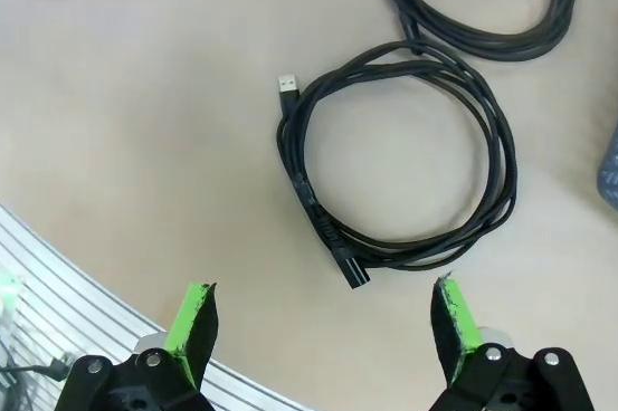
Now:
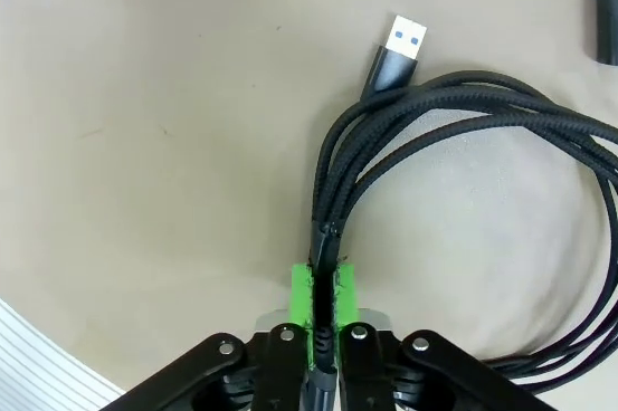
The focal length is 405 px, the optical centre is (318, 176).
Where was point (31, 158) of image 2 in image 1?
[136, 185]
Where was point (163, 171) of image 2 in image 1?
[207, 175]
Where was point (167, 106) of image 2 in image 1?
[205, 141]
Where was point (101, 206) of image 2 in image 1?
[177, 203]
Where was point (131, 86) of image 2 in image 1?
[187, 136]
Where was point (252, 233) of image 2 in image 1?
[256, 199]
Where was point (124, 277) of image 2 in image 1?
[192, 246]
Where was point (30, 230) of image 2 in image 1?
[135, 231]
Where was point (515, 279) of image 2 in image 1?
[421, 198]
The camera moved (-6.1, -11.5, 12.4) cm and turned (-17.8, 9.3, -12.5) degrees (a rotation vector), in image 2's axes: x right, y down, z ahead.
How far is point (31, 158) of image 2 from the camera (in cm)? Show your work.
Same point in image 1: (136, 185)
Lens distortion: too large to triangulate
Depth ≈ 15.0 cm
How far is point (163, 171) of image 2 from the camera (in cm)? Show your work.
Same point in image 1: (207, 175)
Lens distortion: too large to triangulate
Depth ≈ 15.3 cm
